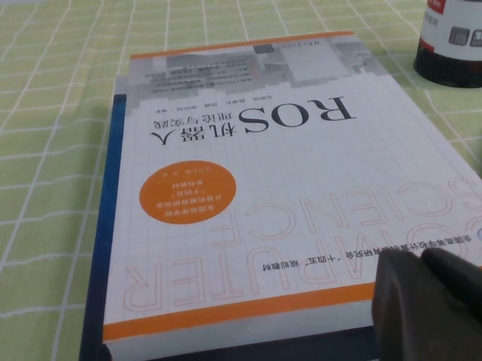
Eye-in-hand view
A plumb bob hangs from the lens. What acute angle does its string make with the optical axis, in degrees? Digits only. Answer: 51
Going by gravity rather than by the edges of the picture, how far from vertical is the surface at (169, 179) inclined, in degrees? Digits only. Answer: 89
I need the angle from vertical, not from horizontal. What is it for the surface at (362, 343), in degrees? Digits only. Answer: 82
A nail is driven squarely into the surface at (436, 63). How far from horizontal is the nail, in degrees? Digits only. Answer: 3
